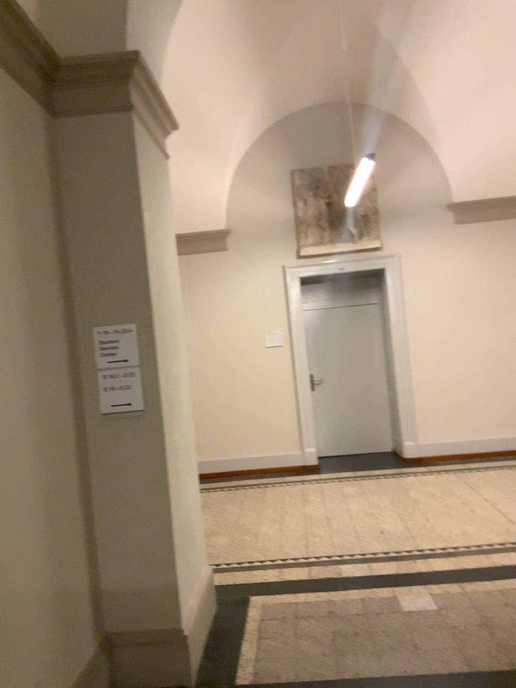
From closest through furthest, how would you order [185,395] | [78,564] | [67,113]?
1. [78,564]
2. [67,113]
3. [185,395]

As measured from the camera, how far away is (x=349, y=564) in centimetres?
389

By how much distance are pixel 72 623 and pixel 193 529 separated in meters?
0.75

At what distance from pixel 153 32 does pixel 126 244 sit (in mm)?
1055

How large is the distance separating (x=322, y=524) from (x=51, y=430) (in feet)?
9.49

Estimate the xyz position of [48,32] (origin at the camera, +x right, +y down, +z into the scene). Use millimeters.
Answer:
(-938, -1369, 2562)

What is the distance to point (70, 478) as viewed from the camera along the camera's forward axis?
2.52 metres

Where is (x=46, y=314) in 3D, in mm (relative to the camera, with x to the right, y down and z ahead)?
(-905, -94, 2441)

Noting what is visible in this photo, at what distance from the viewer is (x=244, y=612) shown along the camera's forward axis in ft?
11.0

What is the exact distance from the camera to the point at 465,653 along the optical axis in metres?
2.73

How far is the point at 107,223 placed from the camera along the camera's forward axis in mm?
2775

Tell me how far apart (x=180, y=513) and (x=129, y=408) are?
2.13 ft

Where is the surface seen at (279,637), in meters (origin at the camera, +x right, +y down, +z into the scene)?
(0.12, 1.59, 3.01)

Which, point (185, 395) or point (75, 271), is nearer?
point (75, 271)

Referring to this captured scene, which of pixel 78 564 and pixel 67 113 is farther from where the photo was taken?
pixel 67 113

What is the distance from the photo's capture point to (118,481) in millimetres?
2750

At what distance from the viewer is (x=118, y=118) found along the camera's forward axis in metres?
2.79

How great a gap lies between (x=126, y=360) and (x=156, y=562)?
99 centimetres

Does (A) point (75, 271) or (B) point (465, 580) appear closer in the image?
(A) point (75, 271)

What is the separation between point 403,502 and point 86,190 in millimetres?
3735

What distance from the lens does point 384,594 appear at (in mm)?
3426

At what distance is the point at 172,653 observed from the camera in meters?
2.69

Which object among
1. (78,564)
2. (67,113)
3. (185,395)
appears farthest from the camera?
(185,395)
